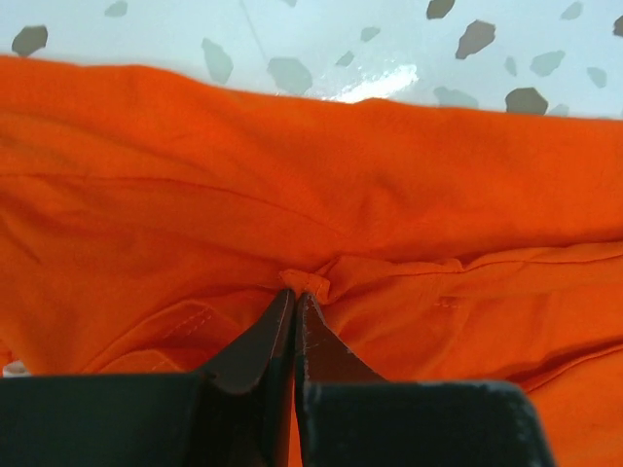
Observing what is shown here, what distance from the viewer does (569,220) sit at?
7.11 inches

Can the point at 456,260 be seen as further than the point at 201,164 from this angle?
Yes

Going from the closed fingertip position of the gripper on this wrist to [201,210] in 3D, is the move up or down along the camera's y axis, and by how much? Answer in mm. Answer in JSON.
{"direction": "up", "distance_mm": 35}

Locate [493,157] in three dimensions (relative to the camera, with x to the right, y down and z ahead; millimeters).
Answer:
(78, -35, 167)

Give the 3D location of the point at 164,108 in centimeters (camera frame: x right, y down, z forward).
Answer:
(-5.8, -4.9, 14.4)

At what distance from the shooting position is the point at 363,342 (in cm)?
17.3

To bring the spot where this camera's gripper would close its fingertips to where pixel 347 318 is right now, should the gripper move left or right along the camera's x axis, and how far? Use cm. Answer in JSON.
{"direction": "right", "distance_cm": 2.1}

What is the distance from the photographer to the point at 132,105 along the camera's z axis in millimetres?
142

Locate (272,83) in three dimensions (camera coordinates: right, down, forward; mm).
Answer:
(-18, -62, 152)

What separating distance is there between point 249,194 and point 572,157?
5.82 inches

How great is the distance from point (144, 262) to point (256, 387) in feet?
0.371

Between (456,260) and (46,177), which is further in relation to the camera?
(456,260)

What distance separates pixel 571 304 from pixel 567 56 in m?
0.118

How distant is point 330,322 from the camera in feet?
0.546

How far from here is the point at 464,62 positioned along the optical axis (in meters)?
0.163

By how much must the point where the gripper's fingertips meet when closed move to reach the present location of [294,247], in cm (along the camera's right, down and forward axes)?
(-0.2, -2.0, 1.6)

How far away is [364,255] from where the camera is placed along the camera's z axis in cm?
17.1

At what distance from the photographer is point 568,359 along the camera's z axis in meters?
0.194

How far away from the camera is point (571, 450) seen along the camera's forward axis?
7.99 inches

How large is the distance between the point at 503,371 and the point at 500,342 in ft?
0.052

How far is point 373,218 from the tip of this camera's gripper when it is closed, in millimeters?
50

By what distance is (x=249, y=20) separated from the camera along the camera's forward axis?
0.147 metres

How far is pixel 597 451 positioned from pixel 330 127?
226 mm

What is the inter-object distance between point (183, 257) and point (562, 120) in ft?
0.589
